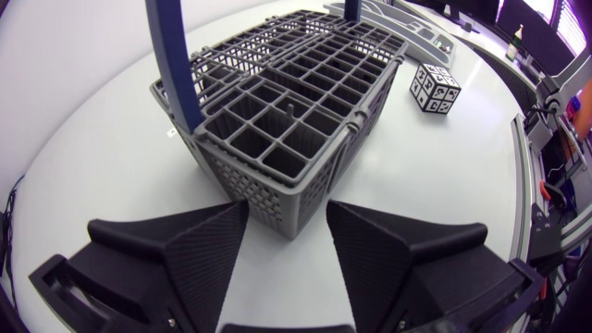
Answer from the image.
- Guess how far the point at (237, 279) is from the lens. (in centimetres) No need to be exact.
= 16
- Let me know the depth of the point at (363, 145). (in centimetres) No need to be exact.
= 25
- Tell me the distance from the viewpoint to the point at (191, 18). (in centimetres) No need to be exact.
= 50
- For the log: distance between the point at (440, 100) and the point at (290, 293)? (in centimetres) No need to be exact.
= 34
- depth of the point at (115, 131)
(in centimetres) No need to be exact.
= 28
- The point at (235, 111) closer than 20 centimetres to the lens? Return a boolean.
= True
